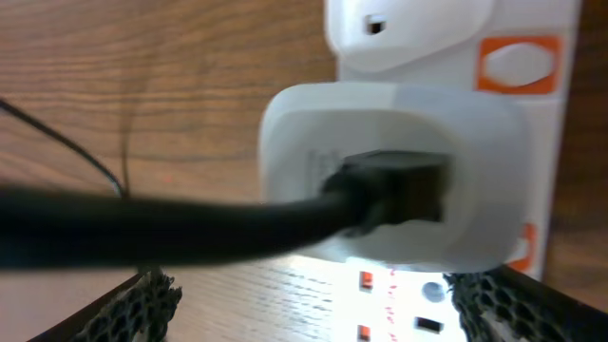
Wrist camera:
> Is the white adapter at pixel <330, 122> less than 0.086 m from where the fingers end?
yes
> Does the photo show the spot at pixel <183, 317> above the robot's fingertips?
no
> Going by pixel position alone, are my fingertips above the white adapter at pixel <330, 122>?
no
